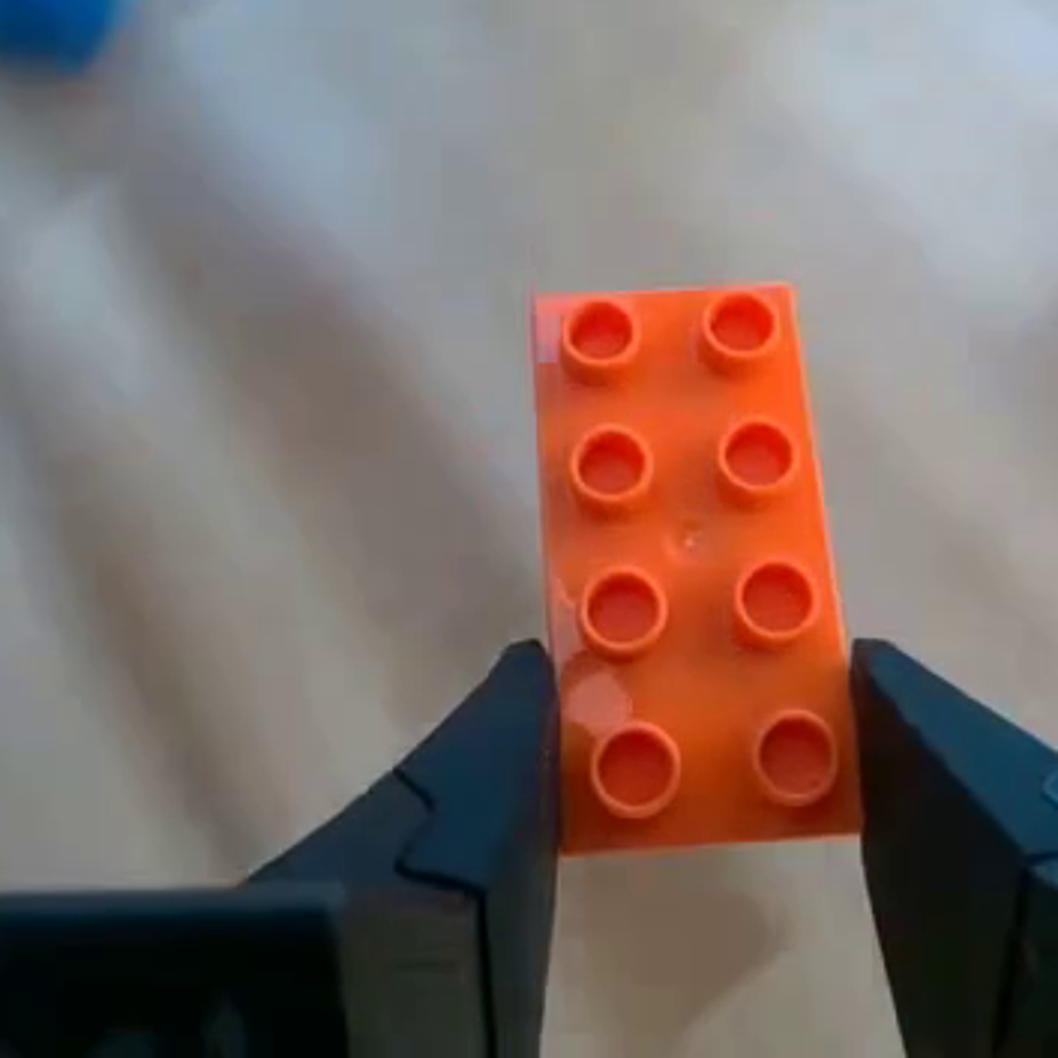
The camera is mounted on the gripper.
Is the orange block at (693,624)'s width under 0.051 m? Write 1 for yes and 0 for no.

1

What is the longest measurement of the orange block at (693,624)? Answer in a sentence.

I make the orange block at (693,624) about 0.063 m.

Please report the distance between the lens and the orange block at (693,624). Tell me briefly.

0.102 m or so.

